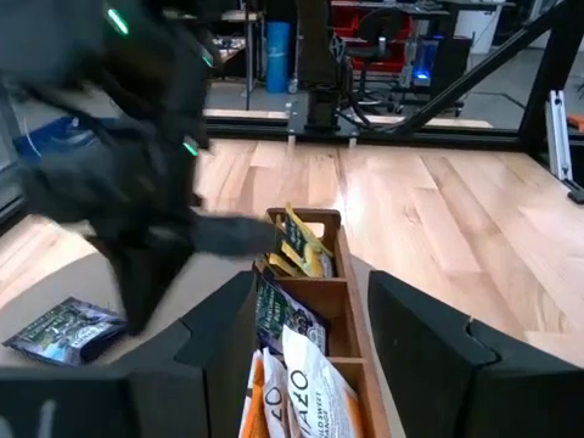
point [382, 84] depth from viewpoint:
352.2 centimeters.
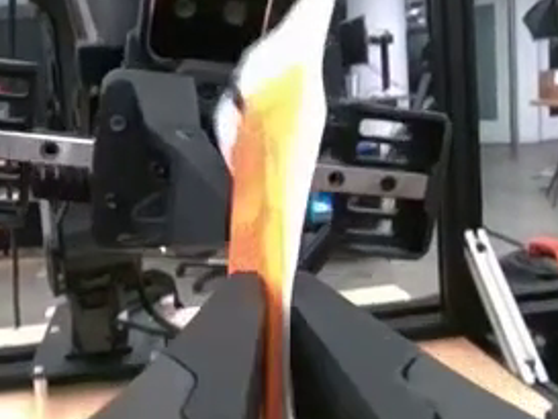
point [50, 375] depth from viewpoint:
59.5 centimeters.
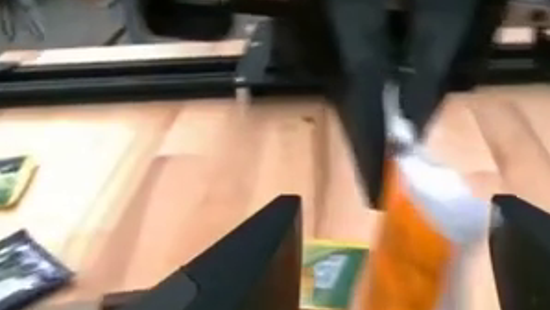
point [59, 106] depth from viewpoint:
63.4 centimeters.
